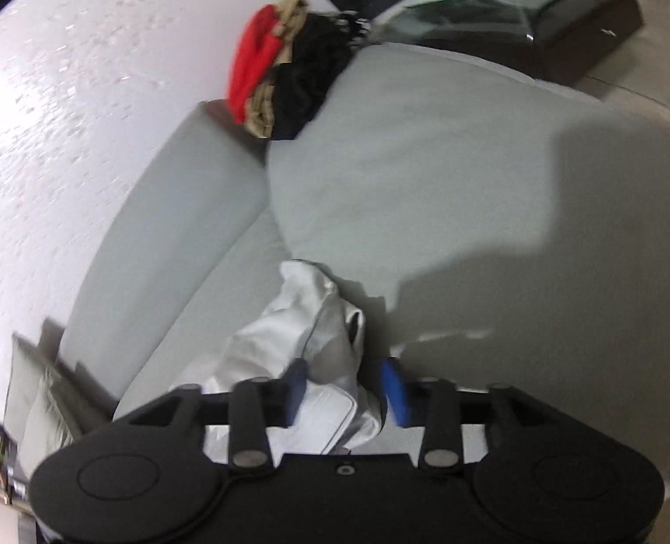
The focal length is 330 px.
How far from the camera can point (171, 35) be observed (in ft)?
1.561

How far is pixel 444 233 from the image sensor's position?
16.4 cm

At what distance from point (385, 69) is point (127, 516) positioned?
0.384 meters

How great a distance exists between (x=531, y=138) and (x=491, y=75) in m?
0.083

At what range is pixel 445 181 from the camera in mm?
175

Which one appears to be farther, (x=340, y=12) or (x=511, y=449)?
(x=340, y=12)

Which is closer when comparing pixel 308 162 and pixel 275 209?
pixel 308 162

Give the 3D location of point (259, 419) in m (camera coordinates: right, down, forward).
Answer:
(-0.019, 0.035, 0.071)

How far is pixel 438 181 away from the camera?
0.179m

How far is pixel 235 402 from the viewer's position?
7.9cm

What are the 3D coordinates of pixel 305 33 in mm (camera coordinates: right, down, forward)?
(-44, -326, 355)

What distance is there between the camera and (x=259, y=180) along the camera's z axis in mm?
555

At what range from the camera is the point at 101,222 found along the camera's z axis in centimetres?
66.2

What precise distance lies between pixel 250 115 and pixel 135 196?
1.047 ft

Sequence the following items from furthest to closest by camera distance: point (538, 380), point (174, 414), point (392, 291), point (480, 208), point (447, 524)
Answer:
point (392, 291), point (480, 208), point (538, 380), point (174, 414), point (447, 524)

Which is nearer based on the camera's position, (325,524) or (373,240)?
(325,524)

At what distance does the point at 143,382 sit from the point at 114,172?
1.581ft

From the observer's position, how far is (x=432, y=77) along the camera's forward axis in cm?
22.9

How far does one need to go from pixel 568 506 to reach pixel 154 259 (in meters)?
0.712

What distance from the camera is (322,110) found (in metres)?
0.379

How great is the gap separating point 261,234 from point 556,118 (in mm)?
453

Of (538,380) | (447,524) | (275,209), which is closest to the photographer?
(447,524)

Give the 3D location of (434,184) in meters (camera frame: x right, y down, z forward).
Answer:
(0.058, -0.053, 0.182)
